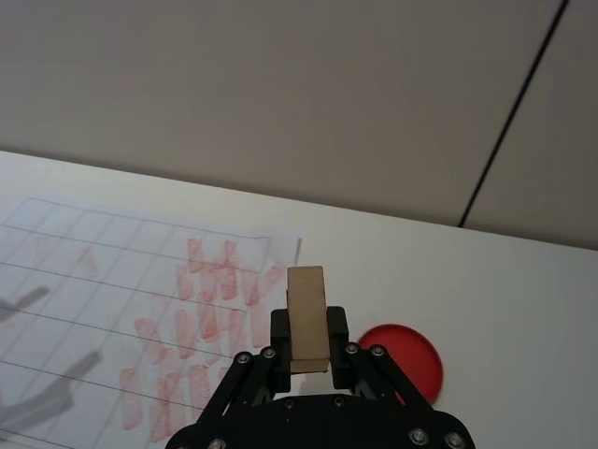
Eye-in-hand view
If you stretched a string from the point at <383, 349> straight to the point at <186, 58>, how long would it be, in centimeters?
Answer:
Around 31.1 cm, point to point.
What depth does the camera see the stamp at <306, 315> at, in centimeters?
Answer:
It's 16.3 cm away.
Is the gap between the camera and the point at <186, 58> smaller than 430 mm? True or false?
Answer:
True
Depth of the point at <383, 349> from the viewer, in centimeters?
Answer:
Around 14.6 cm.
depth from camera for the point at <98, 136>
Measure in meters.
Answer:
The depth is 0.412 m.
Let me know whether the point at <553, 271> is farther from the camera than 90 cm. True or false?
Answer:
False
